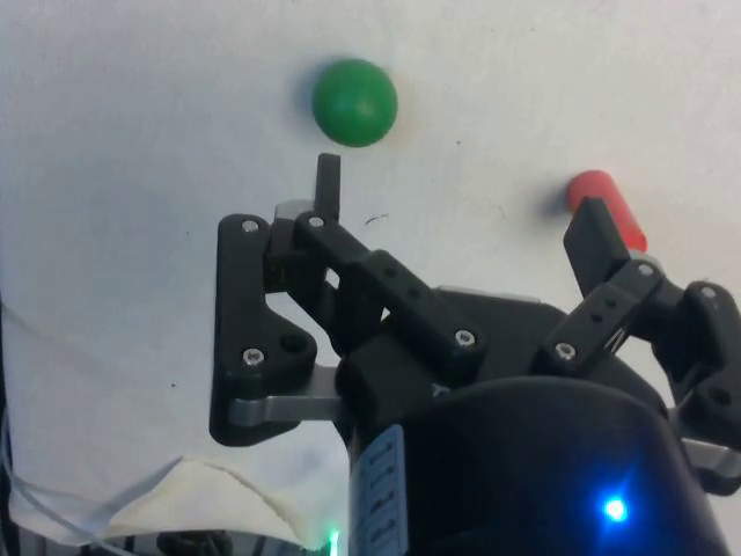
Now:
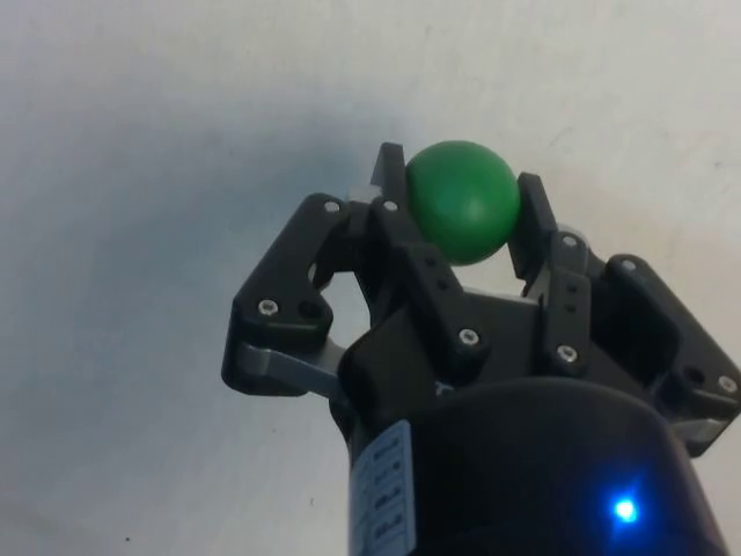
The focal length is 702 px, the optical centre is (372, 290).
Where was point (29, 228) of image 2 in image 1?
[99, 73]
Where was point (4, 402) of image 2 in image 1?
[65, 246]
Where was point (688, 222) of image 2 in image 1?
[719, 102]
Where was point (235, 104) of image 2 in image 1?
out of view
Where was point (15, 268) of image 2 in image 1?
[83, 112]
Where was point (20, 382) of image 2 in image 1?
[81, 228]
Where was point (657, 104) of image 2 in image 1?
out of view
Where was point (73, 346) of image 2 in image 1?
[132, 195]
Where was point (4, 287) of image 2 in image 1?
[72, 131]
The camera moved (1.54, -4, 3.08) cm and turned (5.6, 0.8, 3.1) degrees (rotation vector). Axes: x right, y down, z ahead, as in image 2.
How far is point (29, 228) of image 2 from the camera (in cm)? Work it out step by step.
In image 1: (99, 73)
Lens distortion: small
Without the rotation = (99, 73) rotated by (-5.6, -0.8, -3.1) degrees = (85, 160)
Disparity in y = 160 − 228 = -68 px
Pixels from centre = 160 − 290 = -130 px
Depth = (focal length × move down − pixels from centre × move ahead) / disparity = (702 × (-4) − (-130) × 3.08) / (-68) = (-2808 − (-400.4)) / (-68) = -2407.6 / (-68) = 35.4 cm
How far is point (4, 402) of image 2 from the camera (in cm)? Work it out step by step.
In image 1: (65, 246)
Lens distortion: small
Without the rotation = (65, 246) rotated by (-5.6, -0.8, -3.1) degrees = (53, 332)
Disparity in y = 332 − 402 = -70 px
Pixels from centre = 332 − 290 = 42 px
Depth = (focal length × move down − pixels from centre × move ahead) / disparity = (702 × (-4) − 42 × 3.08) / (-70) = (-2808 − 129.36) / (-70) = -2937.36 / (-70) = 42.0 cm
